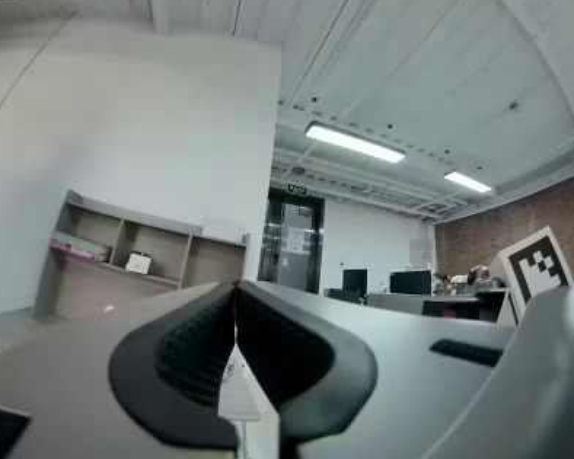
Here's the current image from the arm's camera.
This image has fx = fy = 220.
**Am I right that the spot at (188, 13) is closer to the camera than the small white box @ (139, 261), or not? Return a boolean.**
False

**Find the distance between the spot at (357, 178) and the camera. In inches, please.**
Looks like 143.3 in.

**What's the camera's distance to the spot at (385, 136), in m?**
About 2.756 m.

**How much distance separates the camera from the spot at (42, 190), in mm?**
702 mm.

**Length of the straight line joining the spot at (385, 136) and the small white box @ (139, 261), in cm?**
Looks like 308.1 cm.

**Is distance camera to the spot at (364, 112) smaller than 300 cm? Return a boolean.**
True

